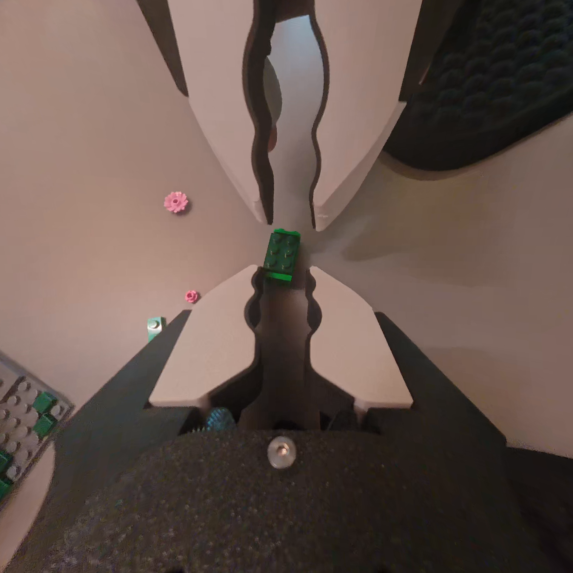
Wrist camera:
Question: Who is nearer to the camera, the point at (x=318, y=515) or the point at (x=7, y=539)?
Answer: The point at (x=318, y=515)

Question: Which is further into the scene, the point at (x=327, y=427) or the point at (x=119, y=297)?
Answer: The point at (x=119, y=297)

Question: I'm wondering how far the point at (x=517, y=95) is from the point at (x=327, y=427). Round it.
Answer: Roughly 23 cm

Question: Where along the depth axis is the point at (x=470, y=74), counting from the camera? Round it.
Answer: Roughly 16 cm

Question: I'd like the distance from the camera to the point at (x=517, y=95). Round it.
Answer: Roughly 15 cm

